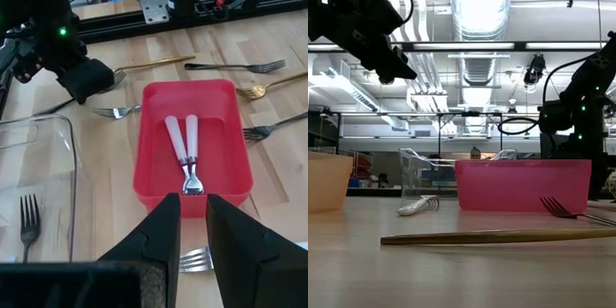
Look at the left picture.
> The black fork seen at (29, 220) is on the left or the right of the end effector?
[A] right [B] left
B
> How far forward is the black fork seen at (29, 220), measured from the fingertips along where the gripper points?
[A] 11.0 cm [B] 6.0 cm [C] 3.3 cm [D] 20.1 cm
D
